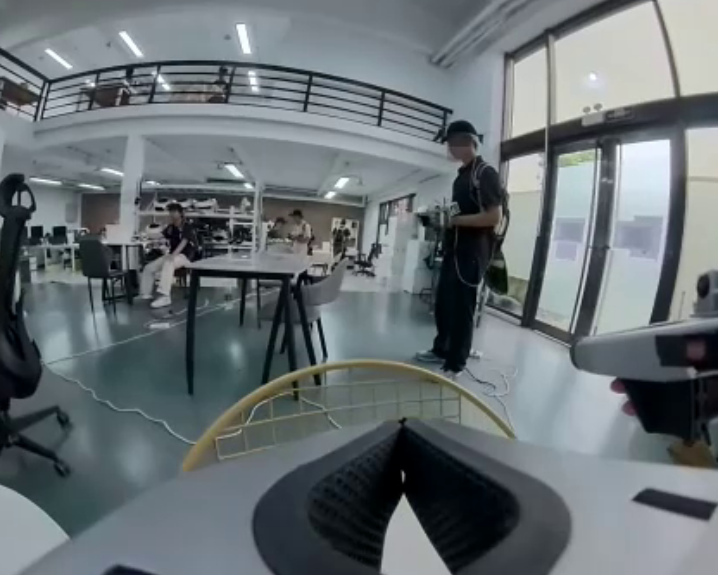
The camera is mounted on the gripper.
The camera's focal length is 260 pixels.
Question: I'd like to know the distance between the spot at (202,358) and the spot at (501,95).
(A) 504 cm
(B) 2811 cm
(C) 1585 cm
(D) 894 cm
Answer: (A)

Question: Which one is less deep in the scene, the spot at (258,195) or the spot at (170,398)?
(A) the spot at (170,398)
(B) the spot at (258,195)
Answer: (A)

Question: The spot at (202,358): less than 400 cm from camera?
(A) Yes
(B) No
Answer: (A)

